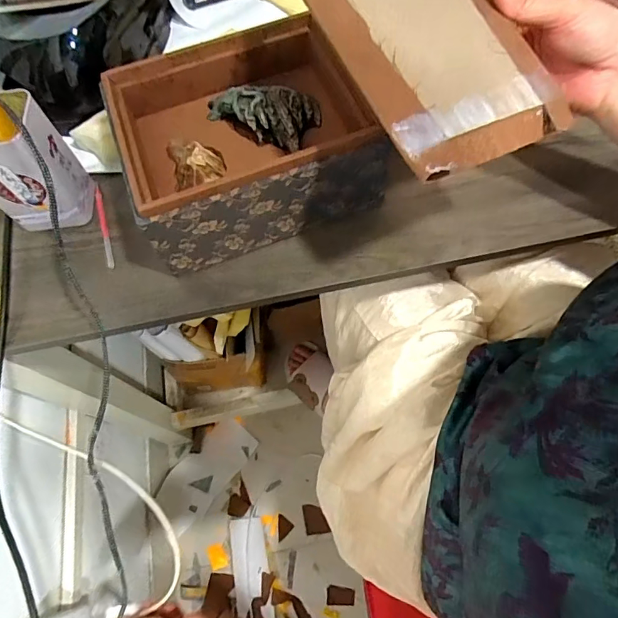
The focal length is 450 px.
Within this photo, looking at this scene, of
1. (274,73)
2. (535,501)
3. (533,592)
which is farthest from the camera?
(274,73)

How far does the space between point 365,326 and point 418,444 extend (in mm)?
142

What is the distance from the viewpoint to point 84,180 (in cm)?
45.1

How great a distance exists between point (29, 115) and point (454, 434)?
0.47 m

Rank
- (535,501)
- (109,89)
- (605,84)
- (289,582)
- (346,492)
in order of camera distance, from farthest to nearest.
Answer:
1. (289,582)
2. (346,492)
3. (109,89)
4. (605,84)
5. (535,501)

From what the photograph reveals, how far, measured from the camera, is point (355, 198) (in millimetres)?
420

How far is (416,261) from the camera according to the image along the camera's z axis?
1.395 feet

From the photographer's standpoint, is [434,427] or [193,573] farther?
[193,573]

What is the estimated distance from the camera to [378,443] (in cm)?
48.6

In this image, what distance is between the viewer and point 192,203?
35.3cm

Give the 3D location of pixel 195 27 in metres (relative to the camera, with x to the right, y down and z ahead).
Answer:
(-0.143, -0.354, 0.568)

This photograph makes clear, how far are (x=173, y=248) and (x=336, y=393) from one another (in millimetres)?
276

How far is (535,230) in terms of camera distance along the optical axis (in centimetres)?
42.8

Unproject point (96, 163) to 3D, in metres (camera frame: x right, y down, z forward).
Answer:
(-0.229, -0.157, 0.490)

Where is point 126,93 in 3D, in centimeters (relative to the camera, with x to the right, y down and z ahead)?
(-16.7, -19.8, 41.6)

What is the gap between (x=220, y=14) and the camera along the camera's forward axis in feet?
1.87

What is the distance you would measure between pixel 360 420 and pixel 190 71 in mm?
394

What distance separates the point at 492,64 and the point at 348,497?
43.9 cm

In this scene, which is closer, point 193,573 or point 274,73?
point 274,73

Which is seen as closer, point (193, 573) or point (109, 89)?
point (109, 89)

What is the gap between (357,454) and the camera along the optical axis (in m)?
0.50

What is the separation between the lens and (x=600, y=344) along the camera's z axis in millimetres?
279

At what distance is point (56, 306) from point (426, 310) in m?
0.38
